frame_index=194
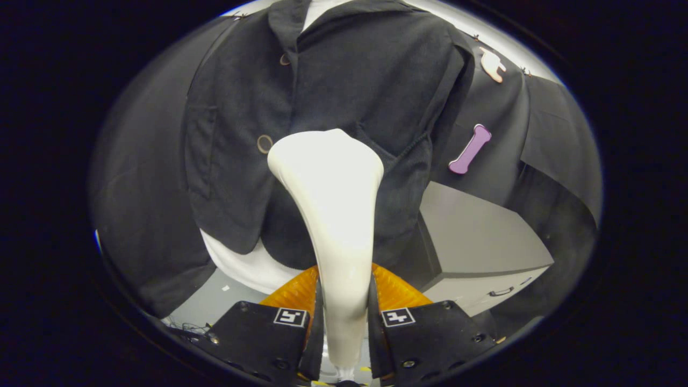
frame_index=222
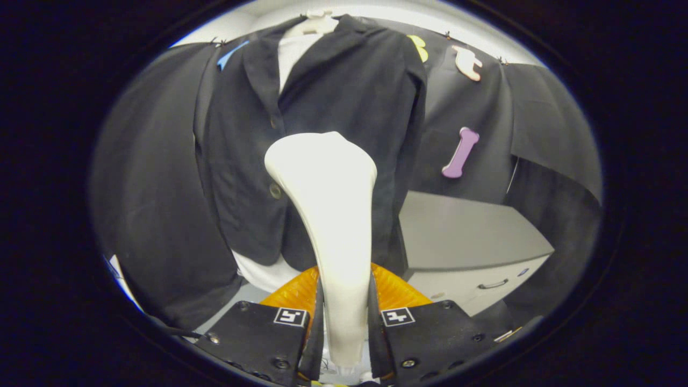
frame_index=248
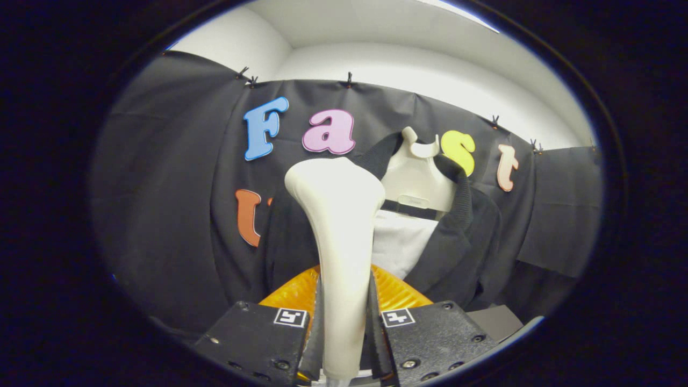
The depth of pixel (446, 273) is 0.203 metres.
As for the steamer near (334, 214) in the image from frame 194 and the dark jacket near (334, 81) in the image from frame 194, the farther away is the dark jacket.
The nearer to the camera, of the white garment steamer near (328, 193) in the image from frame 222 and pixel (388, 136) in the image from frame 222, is the white garment steamer near (328, 193) in the image from frame 222.
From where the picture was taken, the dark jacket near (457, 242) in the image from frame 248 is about 0.205 metres away.
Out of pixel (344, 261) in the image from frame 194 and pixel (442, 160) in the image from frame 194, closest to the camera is pixel (344, 261) in the image from frame 194.
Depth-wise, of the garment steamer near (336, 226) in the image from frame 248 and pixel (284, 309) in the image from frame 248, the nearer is pixel (284, 309) in the image from frame 248.
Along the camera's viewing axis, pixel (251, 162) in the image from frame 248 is 0.726 metres out.
